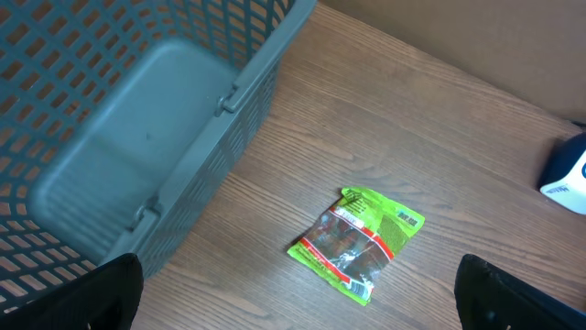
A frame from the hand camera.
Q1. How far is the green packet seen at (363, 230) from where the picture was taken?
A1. 44.3 cm.

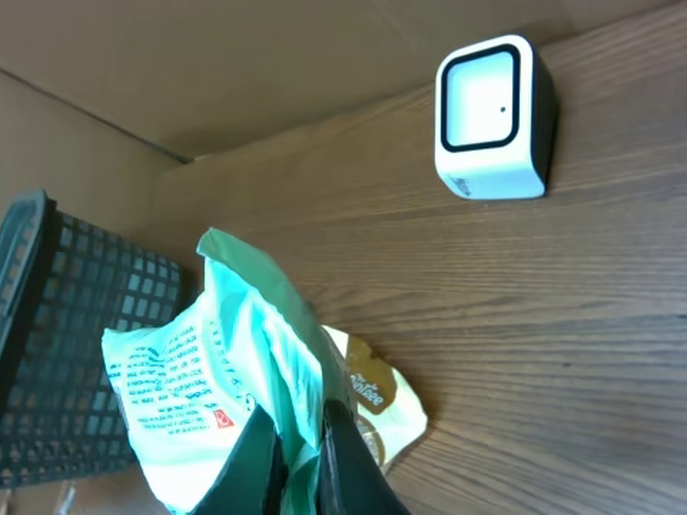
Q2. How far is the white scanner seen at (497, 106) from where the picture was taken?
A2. 39.2 cm.

